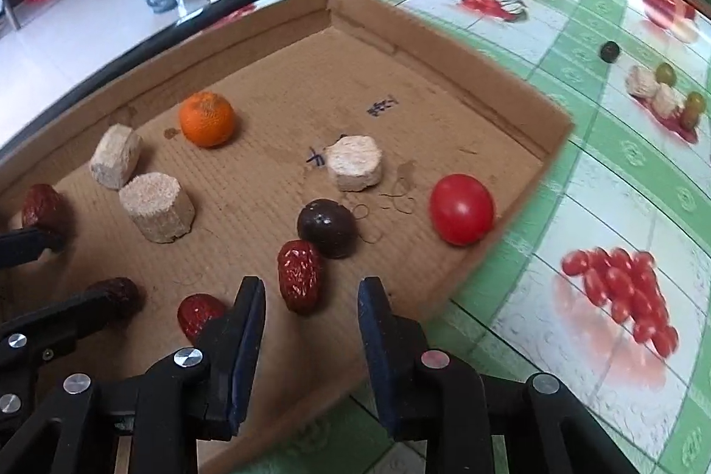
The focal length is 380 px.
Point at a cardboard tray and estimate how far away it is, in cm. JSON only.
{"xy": [305, 69], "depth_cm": 24.6}
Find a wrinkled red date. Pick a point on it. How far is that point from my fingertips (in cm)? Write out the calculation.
Where the fingertips would meet: pixel (310, 293), depth ≈ 12.9 cm
Wrinkled red date: pixel (298, 261), depth ≈ 14.4 cm
Ahead = object depth - fingertip depth = 14.4 - 12.9 = 1.5 cm
Right of the fingertips ≈ -0.5 cm
Down from the fingertips ≈ -0.9 cm
Straight-line distance = sqrt(ahead^2 + right^2 + down^2) = sqrt(1.5^2 + (-0.5)^2 + (-0.9)^2) = 1.8 cm
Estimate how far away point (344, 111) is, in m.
0.22
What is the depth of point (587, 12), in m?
0.30
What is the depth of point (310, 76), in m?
0.24
